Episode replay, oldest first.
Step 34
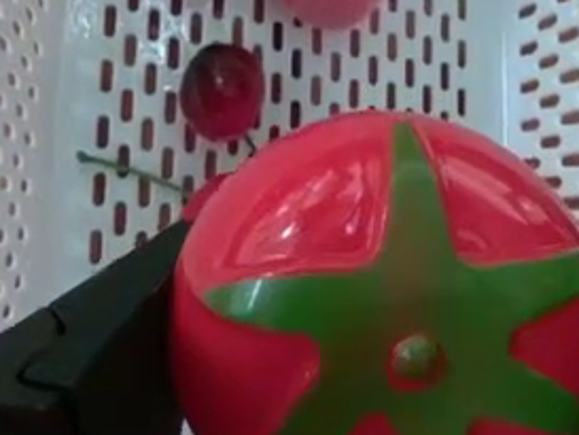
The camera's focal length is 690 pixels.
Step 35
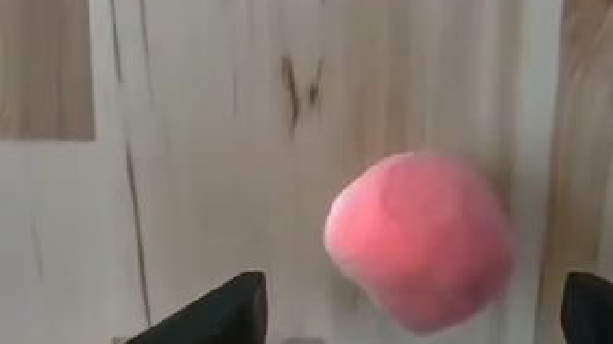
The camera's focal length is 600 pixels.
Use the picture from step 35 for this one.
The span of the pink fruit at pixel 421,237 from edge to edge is 3.1 cm.
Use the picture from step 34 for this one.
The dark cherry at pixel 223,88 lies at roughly 17.4 cm from the camera.
